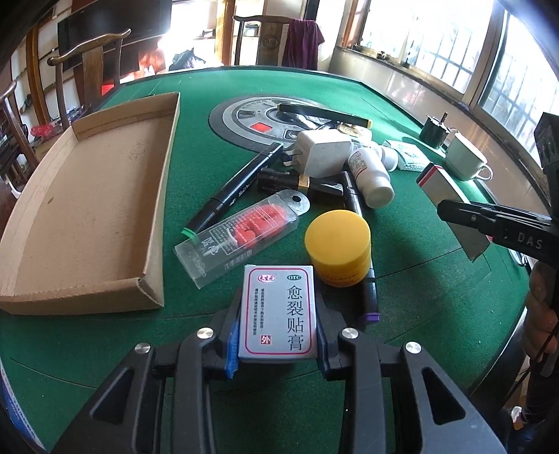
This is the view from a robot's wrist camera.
camera-to-yellow jar distance:
11.9cm
the yellow jar width (real):
3.8cm
